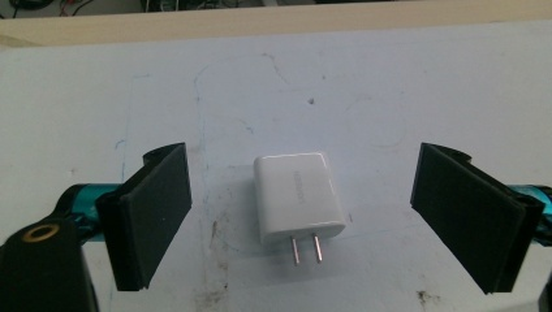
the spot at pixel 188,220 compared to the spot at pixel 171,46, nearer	spot at pixel 188,220
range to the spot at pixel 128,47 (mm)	257
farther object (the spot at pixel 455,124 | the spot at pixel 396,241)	spot at pixel 455,124
